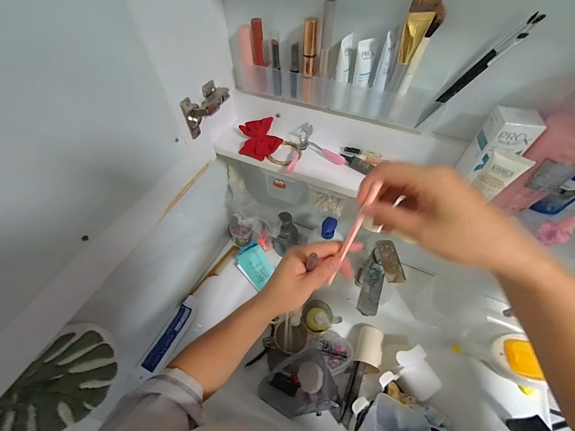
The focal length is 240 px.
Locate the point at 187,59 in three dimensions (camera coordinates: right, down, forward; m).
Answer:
(-0.135, -0.212, 0.327)

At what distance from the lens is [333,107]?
1.265ft

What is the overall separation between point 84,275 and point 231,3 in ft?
1.420

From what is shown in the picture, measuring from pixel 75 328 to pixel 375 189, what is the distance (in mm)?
444

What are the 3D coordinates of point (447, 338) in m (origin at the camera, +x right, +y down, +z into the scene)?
(0.392, 0.302, 0.591)

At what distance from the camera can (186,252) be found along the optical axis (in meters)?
0.566

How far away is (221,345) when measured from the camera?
32.4 centimetres

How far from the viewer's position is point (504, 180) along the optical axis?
0.907ft

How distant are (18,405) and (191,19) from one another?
557mm

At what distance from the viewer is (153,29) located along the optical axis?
27.4cm

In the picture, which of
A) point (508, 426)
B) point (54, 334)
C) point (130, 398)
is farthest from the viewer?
point (508, 426)

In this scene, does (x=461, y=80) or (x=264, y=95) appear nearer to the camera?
(x=461, y=80)

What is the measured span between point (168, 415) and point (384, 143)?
1.608ft

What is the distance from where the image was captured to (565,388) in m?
0.192

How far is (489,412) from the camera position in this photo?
0.500 meters

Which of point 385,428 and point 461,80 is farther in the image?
point 385,428

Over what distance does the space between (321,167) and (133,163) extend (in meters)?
0.276

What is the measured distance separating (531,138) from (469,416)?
57.5 cm

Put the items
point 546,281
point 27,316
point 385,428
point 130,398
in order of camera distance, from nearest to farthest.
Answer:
1. point 546,281
2. point 27,316
3. point 130,398
4. point 385,428

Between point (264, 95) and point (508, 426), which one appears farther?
point (508, 426)

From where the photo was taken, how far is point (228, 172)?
1.931 ft

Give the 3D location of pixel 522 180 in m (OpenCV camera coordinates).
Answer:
(0.293, -0.043, 0.301)

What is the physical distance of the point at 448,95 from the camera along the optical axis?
0.317 m
